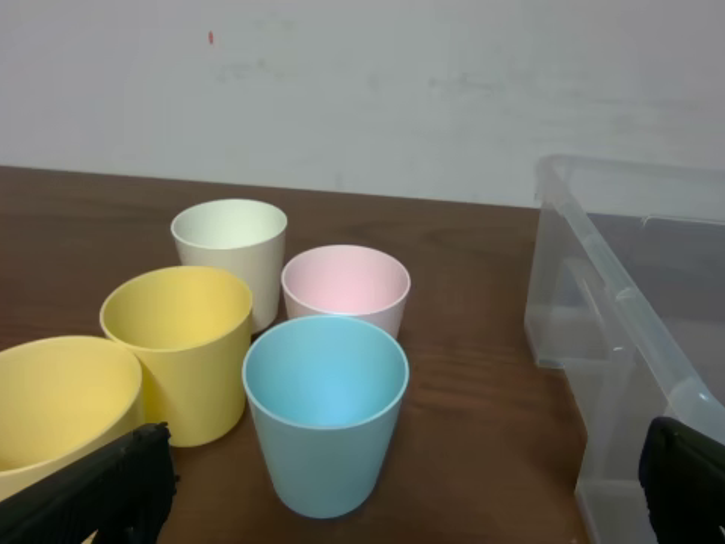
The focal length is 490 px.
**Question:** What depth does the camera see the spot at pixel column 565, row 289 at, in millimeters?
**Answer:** 326

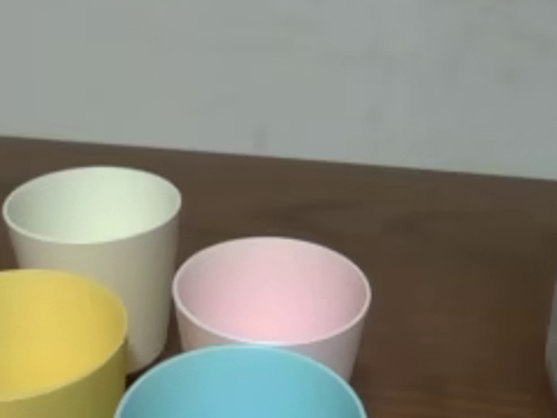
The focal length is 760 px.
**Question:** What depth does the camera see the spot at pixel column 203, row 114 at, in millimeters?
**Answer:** 605

